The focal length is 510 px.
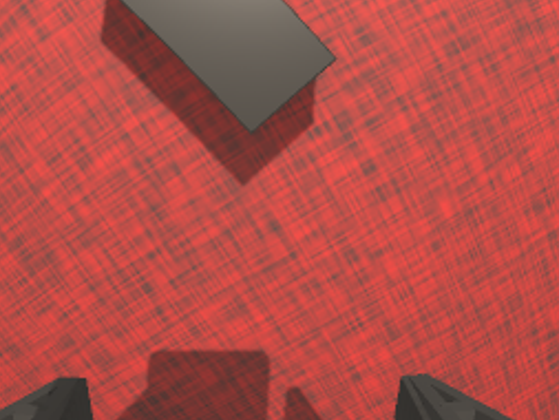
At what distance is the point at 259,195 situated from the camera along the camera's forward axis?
23.1cm

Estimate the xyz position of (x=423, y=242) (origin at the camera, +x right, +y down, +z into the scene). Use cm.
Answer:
(7.0, 1.4, 24.3)

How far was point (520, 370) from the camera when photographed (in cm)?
26.7

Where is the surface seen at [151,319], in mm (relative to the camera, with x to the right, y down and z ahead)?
(-62, 53, 240)

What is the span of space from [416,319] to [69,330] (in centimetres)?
17.7

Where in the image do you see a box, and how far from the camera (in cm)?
[208,7], 16.7 cm

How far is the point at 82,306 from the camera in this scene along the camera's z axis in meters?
0.235

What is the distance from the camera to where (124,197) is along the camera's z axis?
22.5cm

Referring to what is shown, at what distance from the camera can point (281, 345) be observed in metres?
0.249

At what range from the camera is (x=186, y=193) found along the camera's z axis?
8.96 inches

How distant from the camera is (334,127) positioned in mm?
227

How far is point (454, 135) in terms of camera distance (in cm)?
23.3
